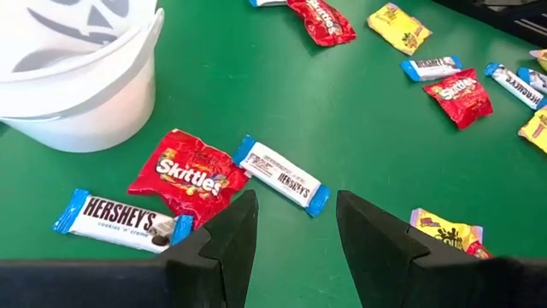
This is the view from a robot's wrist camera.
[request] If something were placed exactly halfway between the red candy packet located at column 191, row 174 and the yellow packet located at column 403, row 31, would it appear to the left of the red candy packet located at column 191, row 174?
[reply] No.
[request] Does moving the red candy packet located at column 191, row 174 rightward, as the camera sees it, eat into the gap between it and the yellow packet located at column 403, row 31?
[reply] Yes.
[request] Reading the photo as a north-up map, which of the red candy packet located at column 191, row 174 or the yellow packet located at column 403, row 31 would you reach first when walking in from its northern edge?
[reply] The yellow packet.
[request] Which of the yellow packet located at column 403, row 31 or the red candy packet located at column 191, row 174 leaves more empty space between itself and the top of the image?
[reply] The red candy packet.
